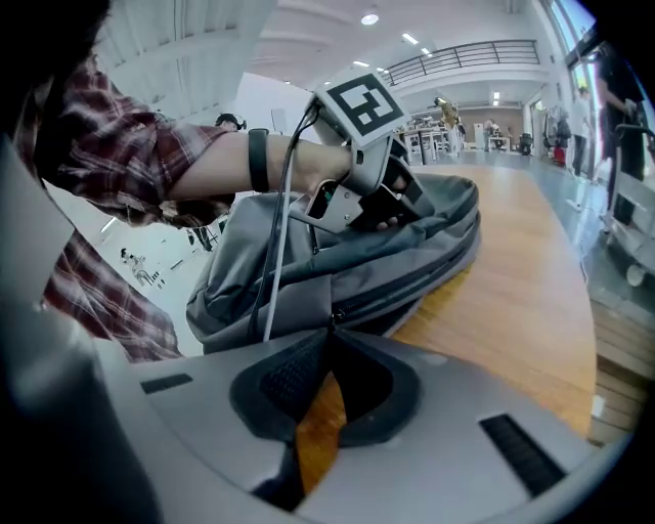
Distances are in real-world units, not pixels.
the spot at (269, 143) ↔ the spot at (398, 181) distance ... 0.153 metres
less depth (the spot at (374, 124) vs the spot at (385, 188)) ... the spot at (374, 124)
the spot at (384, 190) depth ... 0.154 metres
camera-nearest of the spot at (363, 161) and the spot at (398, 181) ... the spot at (363, 161)
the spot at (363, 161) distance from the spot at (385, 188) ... 0.041 metres
